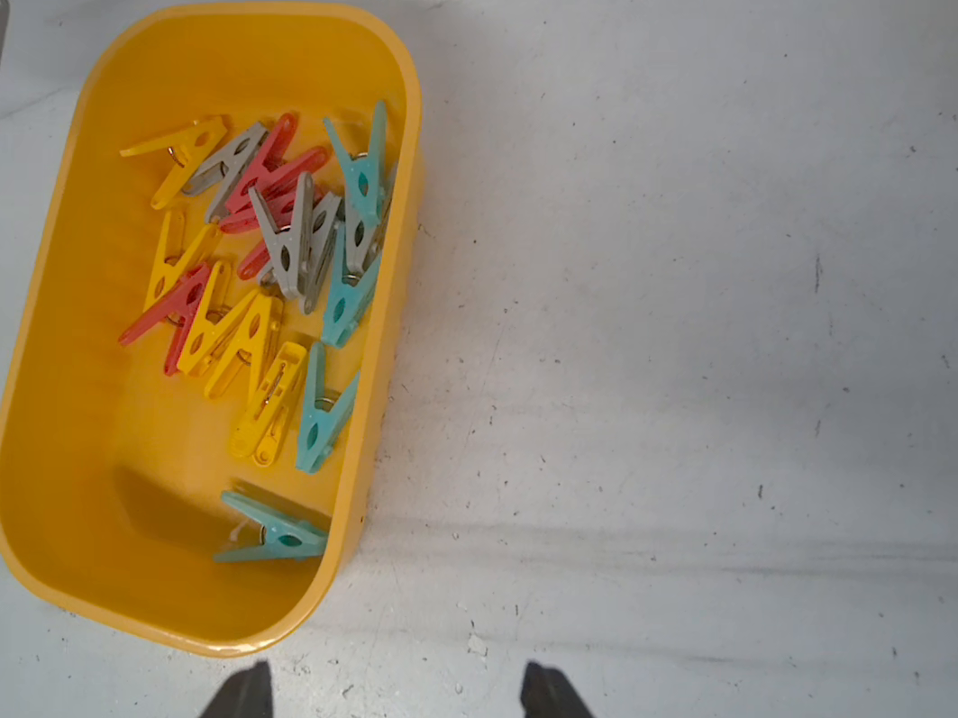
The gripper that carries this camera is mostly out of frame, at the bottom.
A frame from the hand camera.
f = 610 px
Q: How far is the teal clothespin at (295,540) displaced sideways from the gripper fingers?
A: Taken left-right from the claw, the teal clothespin at (295,540) is located 5.0 centimeters to the left.
Q: how far away is the teal clothespin at (295,540) from the camera in this shot
A: From the viewpoint of this photo, the teal clothespin at (295,540) is 27.7 centimeters away.
